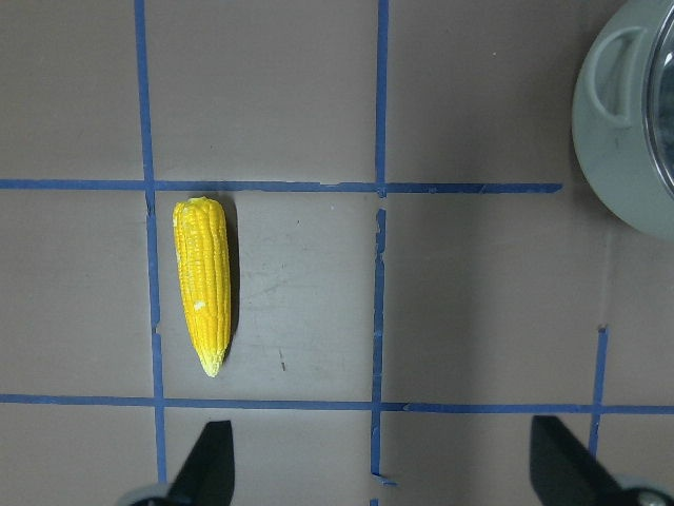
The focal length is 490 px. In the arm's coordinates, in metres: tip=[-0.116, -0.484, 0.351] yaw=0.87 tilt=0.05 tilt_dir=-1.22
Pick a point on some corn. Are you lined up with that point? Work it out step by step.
Corn: pixel (203, 283)
Where the gripper would land: (359, 260)
Error right in the picture ≈ -0.153 m
Error up in the picture ≈ -0.015 m
Picture right, in the arm's axes = (cos(yaw), sin(yaw)) = (cos(0.87), sin(0.87)) = (0.645, 0.764)
Picture up, in the arm's axes = (-sin(yaw), cos(yaw)) = (-0.764, 0.645)
Move = error right · picture right + error up · picture up = -0.153 · (0.645, 0.764) + (-0.015) · (-0.764, 0.645) = (-0.087, -0.127) m
Goal = tip + move = (-0.116, -0.484) + (-0.087, -0.127) = (-0.203, -0.611) m
Length of the move = √((-0.087)² + (-0.127)²) = 0.154 m
Lined up (within 0.02 m)? 0.154 ≥ 0.02, so no
